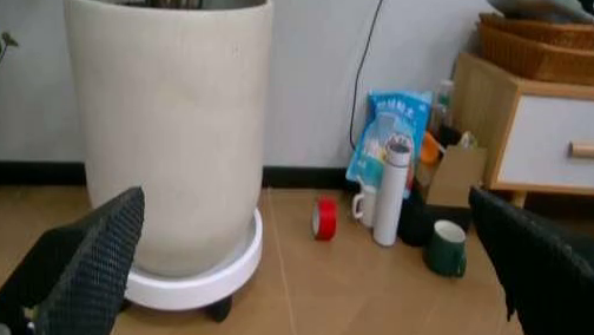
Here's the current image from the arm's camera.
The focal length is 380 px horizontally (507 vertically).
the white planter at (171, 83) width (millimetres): 350
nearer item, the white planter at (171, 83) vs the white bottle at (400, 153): white planter
